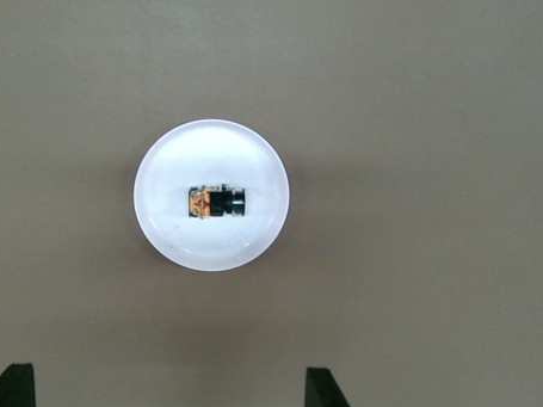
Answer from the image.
The forward offset of the white plate at pixel 208,152 from the gripper's fingertips along the gripper's pointing direction is 0.39 m.
You point straight at the white plate at pixel 208,152 after moving 0.02 m to the right and 0.08 m up.
